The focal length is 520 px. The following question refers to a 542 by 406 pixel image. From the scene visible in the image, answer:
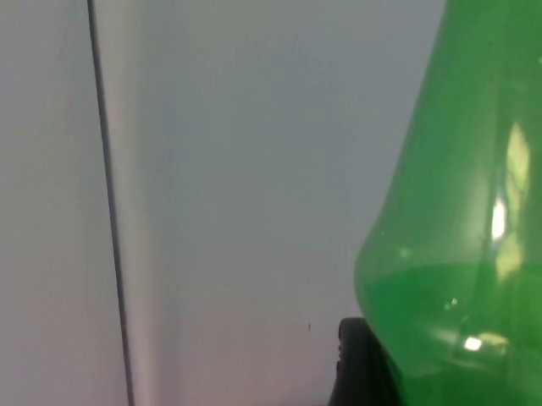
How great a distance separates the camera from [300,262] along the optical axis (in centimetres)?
29.8

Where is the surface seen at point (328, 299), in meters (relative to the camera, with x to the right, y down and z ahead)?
(0.033, 0.053, 0.316)

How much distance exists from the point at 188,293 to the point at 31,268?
0.075 m

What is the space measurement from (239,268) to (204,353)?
49mm

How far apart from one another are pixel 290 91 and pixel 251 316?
0.124 meters

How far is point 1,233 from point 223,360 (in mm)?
133

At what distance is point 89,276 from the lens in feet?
0.773

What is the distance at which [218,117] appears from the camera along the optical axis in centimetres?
25.0

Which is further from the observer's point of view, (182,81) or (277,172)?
(277,172)

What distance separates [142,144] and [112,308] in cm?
7.8

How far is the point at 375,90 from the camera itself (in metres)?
0.295

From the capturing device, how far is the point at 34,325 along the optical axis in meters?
0.228

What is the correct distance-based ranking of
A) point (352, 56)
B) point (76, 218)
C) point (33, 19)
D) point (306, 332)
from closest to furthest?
point (33, 19), point (76, 218), point (352, 56), point (306, 332)

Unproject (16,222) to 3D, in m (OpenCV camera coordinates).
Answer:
(-0.105, 0.004, 0.214)

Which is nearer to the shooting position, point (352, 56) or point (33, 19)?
point (33, 19)

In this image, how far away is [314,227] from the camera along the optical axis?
29.7cm

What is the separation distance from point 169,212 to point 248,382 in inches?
4.52

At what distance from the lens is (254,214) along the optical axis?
27.4cm

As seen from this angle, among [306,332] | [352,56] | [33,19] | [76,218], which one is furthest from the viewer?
[306,332]

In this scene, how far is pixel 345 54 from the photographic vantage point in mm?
279

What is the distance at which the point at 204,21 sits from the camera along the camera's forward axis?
235 millimetres

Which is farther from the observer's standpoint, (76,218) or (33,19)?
(76,218)

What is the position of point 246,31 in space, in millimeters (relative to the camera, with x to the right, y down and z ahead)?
(-13, -86, 247)
